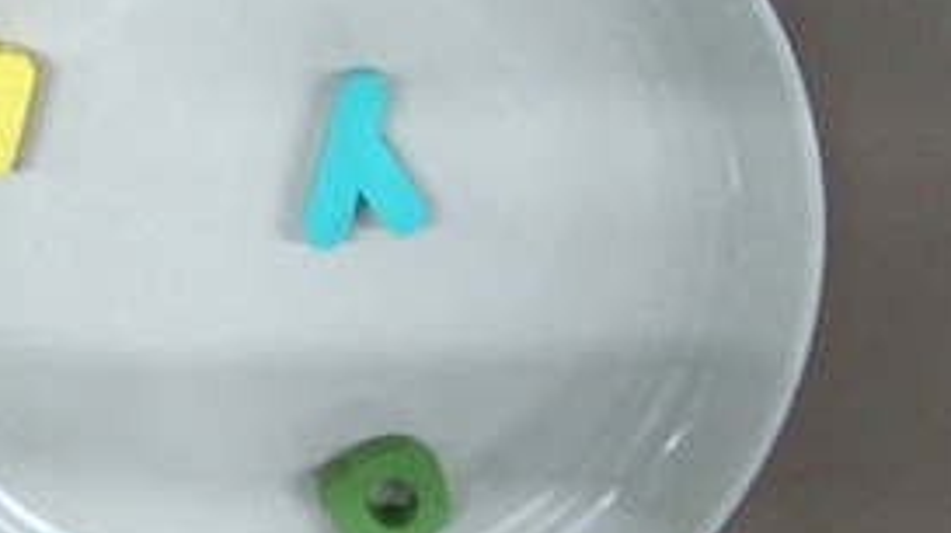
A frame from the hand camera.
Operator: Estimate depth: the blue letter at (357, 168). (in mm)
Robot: 256 mm
